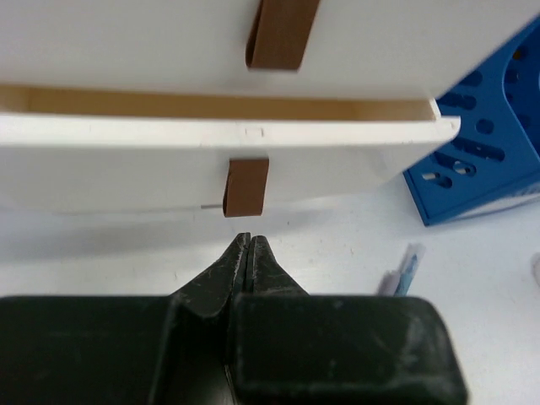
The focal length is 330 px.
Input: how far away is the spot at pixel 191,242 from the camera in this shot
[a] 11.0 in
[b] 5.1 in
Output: a
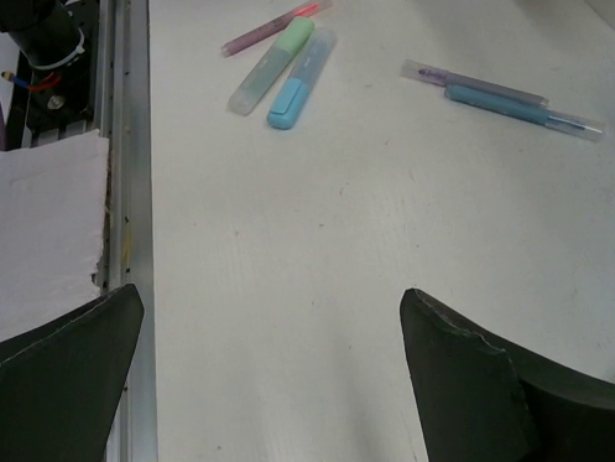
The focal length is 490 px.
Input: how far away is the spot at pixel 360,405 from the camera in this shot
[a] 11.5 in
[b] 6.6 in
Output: a
